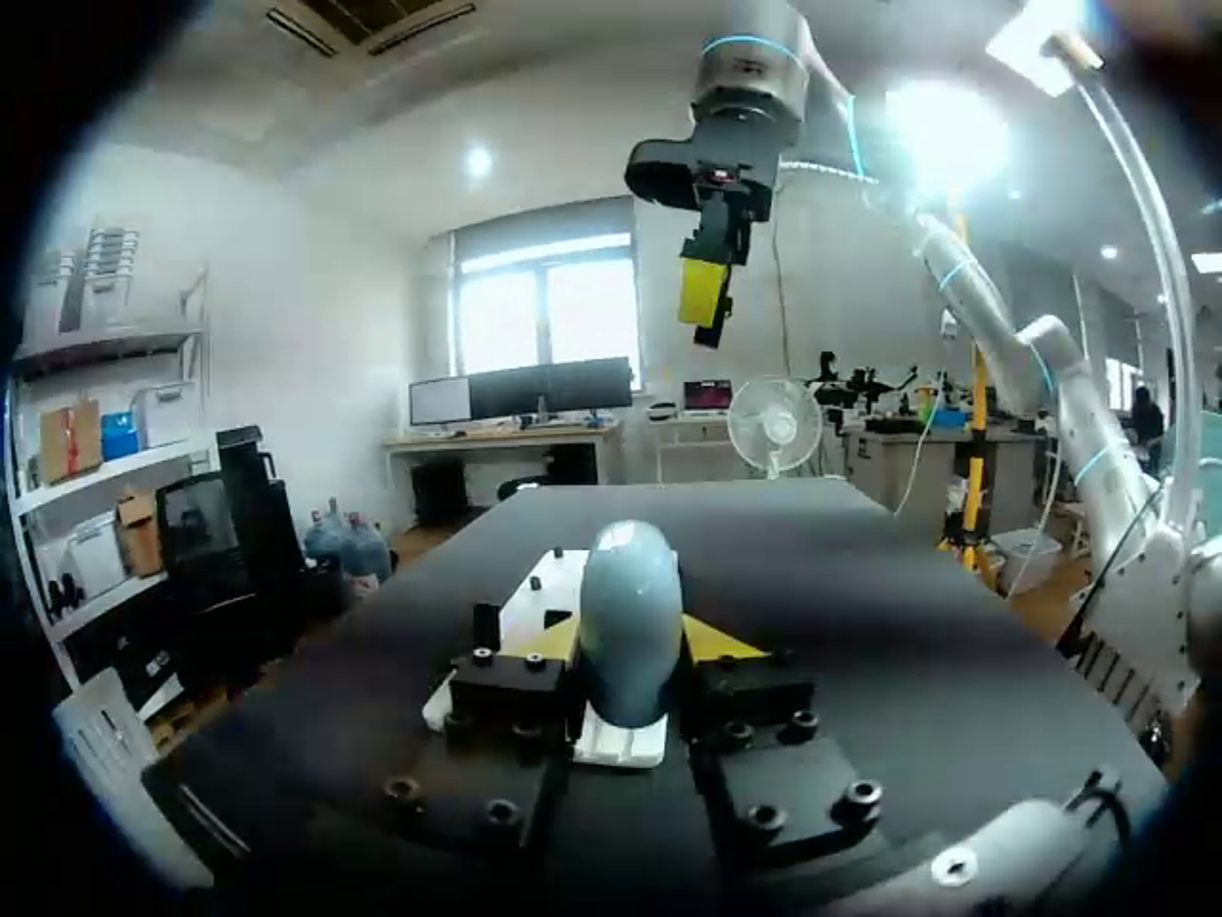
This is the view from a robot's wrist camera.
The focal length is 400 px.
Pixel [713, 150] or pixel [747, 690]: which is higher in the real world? pixel [713, 150]
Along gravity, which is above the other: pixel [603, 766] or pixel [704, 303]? pixel [704, 303]
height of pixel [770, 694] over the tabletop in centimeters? ~13.6 centimetres
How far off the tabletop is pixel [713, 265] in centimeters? ~27.1 centimetres
